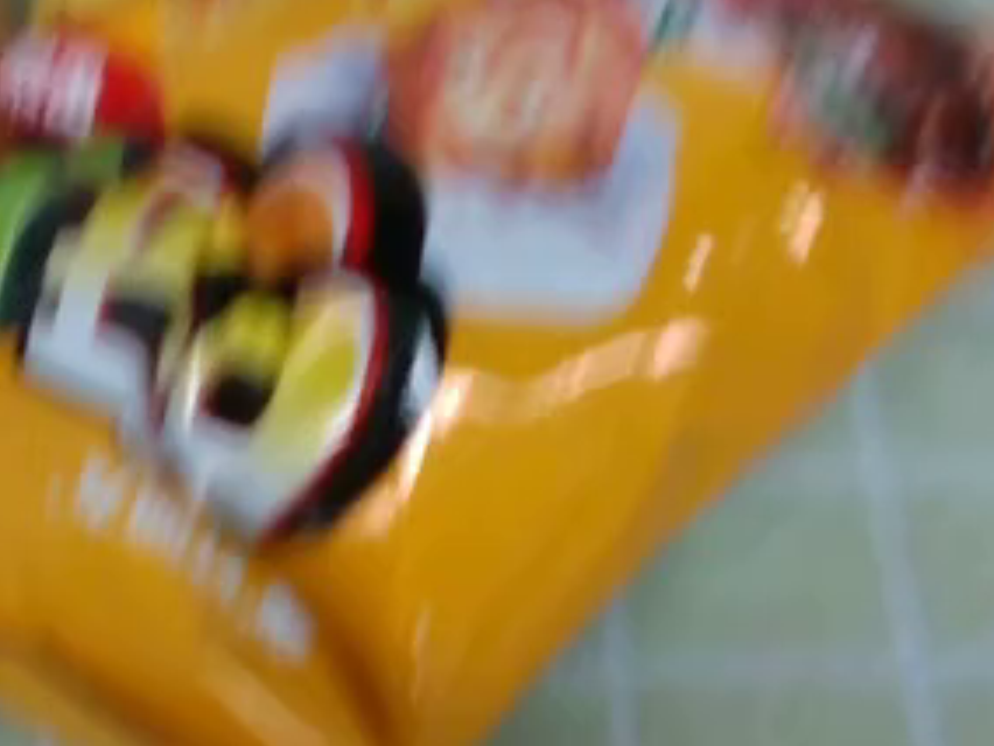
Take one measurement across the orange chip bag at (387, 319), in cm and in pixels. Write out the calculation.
Actual size ≈ 12.7 cm
Edge pixels: (96, 3), (625, 577)
Size in the image = √((625 - 96)² + (577 - 3)²) = 781 px
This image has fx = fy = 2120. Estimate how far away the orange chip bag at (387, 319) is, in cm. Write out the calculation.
Distance = focal length × actual size / size in the image = 2120 × 12.7 / 781 = 34.5 cm
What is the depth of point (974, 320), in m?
0.398
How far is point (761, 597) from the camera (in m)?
0.367
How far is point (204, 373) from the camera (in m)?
0.314
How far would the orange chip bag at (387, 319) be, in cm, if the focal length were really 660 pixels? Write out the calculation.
Distance = focal length × actual size / size in the image = 660 × 12.7 / 781 = 10.7 cm
